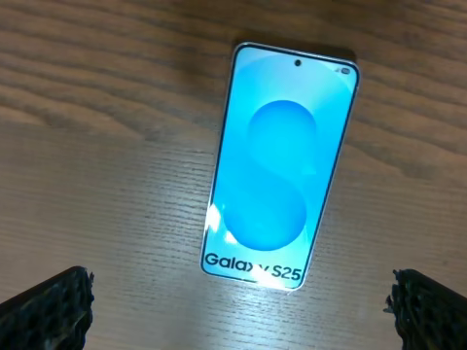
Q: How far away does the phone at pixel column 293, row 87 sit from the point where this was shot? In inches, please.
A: 6.8 in.
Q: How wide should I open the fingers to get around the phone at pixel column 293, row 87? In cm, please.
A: It measures about 6.9 cm.
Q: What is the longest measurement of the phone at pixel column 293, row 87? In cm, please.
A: close to 14.4 cm
